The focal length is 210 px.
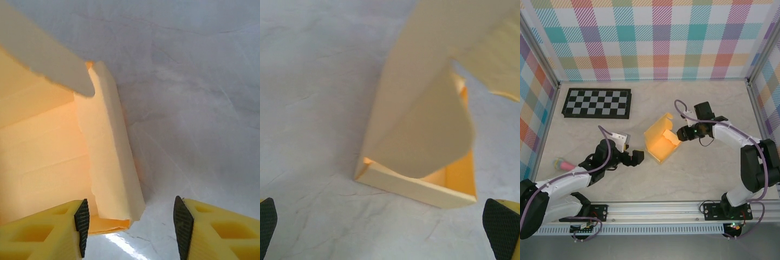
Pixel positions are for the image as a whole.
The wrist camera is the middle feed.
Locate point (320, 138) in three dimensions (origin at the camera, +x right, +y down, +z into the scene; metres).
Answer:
(-0.066, 0.008, 0.198)

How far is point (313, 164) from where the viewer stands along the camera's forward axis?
183 millimetres

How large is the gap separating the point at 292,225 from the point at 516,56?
0.170m

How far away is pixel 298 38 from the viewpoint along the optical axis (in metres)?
0.248

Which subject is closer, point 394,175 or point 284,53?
point 394,175

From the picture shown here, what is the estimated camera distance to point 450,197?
7.44 inches

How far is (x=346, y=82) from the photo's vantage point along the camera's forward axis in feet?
0.806

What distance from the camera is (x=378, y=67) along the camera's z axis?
0.934ft

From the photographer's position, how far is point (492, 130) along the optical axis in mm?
325

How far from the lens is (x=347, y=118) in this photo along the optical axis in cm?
22.2

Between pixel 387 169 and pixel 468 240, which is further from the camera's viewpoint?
pixel 468 240

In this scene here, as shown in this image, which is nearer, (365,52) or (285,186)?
(285,186)

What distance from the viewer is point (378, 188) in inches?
7.75

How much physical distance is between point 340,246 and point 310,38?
232mm

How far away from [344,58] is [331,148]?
127 mm

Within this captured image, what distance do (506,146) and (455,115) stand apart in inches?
10.67

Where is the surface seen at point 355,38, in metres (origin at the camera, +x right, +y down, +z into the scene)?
(-0.049, -0.128, 0.294)

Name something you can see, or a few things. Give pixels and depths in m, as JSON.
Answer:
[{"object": "paper box", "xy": [416, 186], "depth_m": 0.180}]
